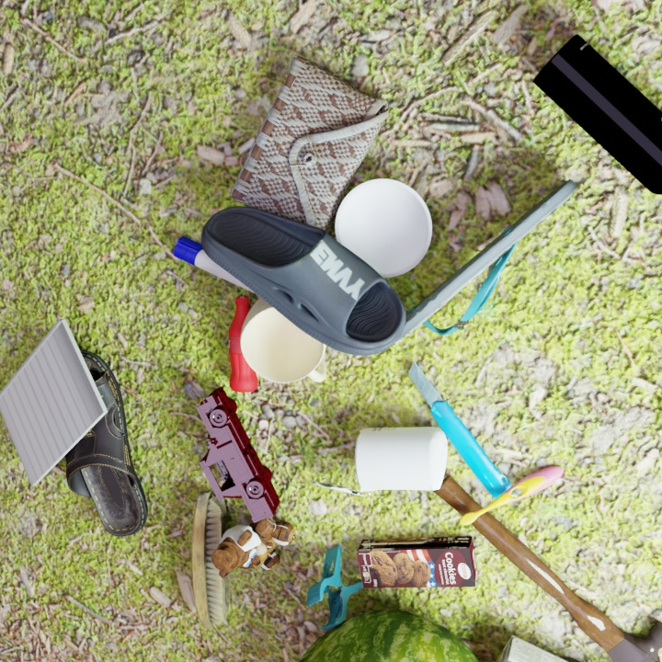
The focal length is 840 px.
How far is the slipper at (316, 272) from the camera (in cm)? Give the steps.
Edges: (219, 211), (392, 345)
Physical span parallel to the image plane ~ 23.8 cm
Span in the image = sqrt((392 - 219)**2 + (345 - 211)**2) = 219 px
Distance = focal length * physical span / span in the image = 840 * 23.8 / 219 = 91.3 cm
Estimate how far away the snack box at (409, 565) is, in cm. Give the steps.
Edges: (357, 562), (474, 561)
Physical span parallel to the image plane ~ 14.5 cm
Span in the image = sqrt((474 - 357)**2 + (562 - 561)**2) = 117 px
Distance = focal length * physical span / span in the image = 840 * 14.5 / 117 = 104.1 cm
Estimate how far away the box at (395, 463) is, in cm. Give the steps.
Edges: (354, 458), (447, 458)
Physical span parallel to the image plane ~ 11.1 cm
Span in the image = 447 - 354 = 93 px
Distance = focal length * physical span / span in the image = 840 * 11.1 / 93 = 100.3 cm
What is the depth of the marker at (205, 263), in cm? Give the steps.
Edges: (172, 251), (250, 289)
Physical span parallel to the image plane ~ 10.7 cm
Span in the image = sqrt((250 - 172)**2 + (289 - 251)**2) = 87 px
Distance = focal length * physical span / span in the image = 840 * 10.7 / 87 = 103.3 cm
